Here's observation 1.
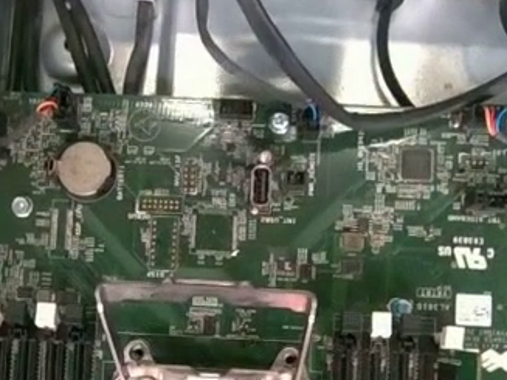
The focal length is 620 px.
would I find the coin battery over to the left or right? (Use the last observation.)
left
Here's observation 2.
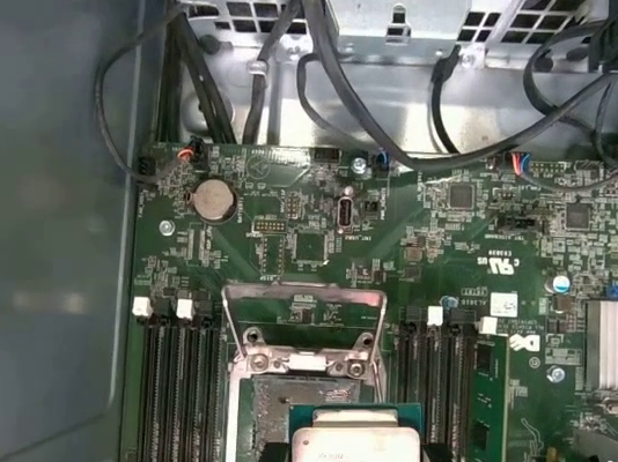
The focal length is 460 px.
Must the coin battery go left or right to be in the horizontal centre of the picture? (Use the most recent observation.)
right
